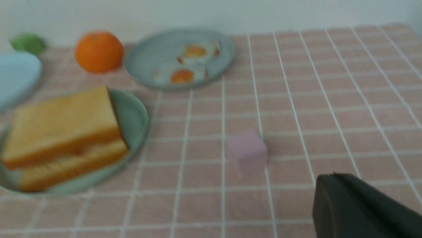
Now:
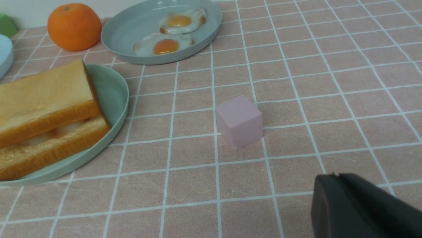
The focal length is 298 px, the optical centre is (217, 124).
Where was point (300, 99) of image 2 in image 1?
[302, 134]
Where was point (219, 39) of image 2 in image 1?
[230, 72]
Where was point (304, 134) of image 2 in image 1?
[304, 167]
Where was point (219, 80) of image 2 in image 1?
[229, 110]
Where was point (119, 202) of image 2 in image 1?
[133, 218]
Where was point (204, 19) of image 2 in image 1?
[218, 51]
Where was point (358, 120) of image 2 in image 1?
[353, 156]
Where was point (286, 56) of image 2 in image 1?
[291, 92]
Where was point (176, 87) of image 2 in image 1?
[189, 114]
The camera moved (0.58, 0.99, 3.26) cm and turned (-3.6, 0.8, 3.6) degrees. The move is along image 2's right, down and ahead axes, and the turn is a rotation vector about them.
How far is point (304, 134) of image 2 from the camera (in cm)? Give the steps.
Same point in image 1: (304, 167)
Lens distortion: small
Without the rotation = (304, 167) rotated by (3.6, -0.8, -3.6) degrees = (301, 143)
Parallax in y = 143 - 134 = 9 px, too small to triangulate
Estimated depth ≈ 29.8 cm
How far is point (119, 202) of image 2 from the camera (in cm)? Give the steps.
Same point in image 1: (133, 218)
Lens distortion: small
Without the rotation = (133, 218) rotated by (3.6, -0.8, -3.6) degrees = (135, 203)
Parallax in x = 135 - 119 = 16 px
Pixels from centre = 135 - 217 = -82 px
Depth = (focal length × move right - pixels from centre × move ahead) / parallax = (298 × 0.58 - (-82) × 3.26) / 16 = (172.84 - (-267.32)) / 16 = 440.16 / 16 = 27.5 cm
